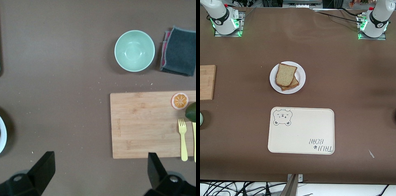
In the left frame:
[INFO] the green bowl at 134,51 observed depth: 50.7 centimeters.
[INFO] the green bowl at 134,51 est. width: 12.0 centimeters.
